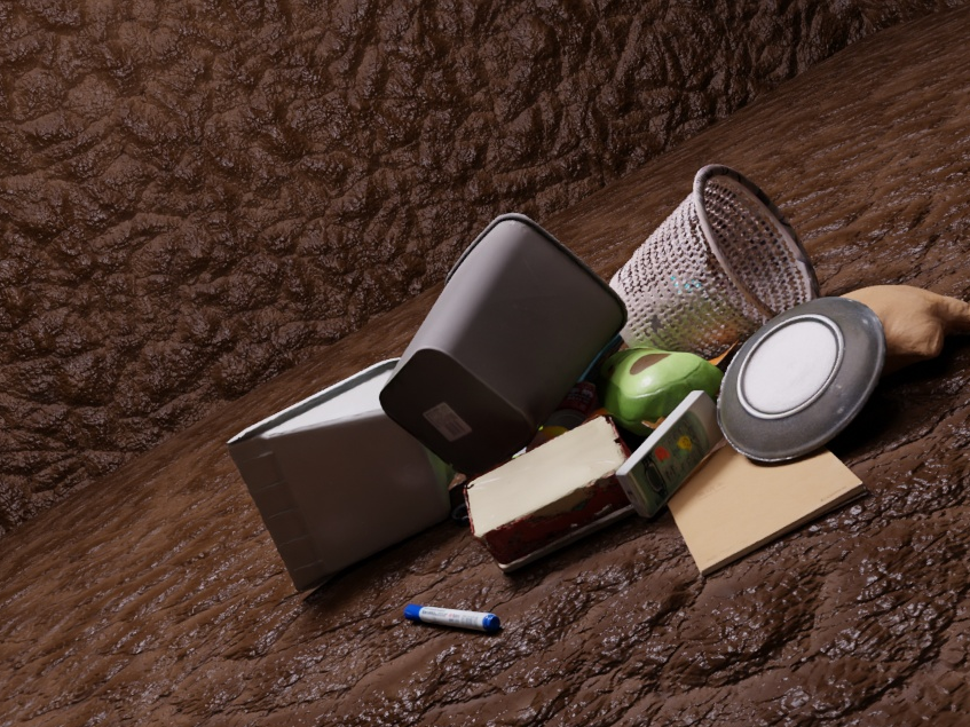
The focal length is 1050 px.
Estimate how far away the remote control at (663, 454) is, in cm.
100.7
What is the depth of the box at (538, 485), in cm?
103.1
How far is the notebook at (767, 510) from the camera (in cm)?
94.3
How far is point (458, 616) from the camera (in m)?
0.98
